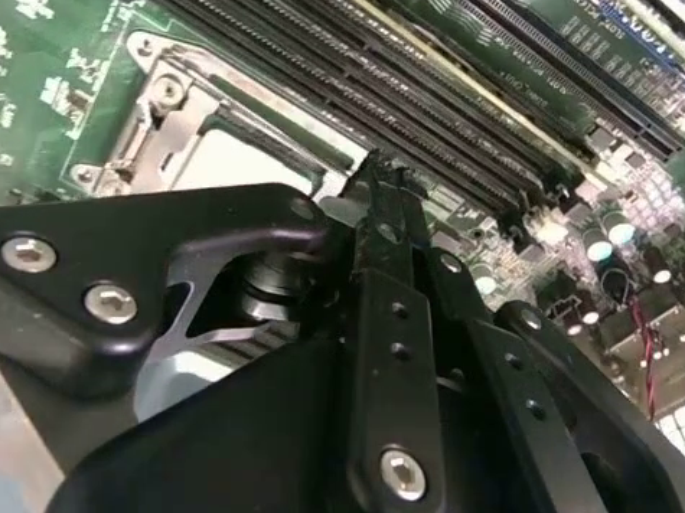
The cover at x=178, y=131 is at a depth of eighteen centimetres.
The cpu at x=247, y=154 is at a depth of eighteen centimetres.
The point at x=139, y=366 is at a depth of seven centimetres.
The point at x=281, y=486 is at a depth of six centimetres.
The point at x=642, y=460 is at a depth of nine centimetres.
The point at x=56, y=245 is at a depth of seven centimetres.
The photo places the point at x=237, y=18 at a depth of sixteen centimetres.
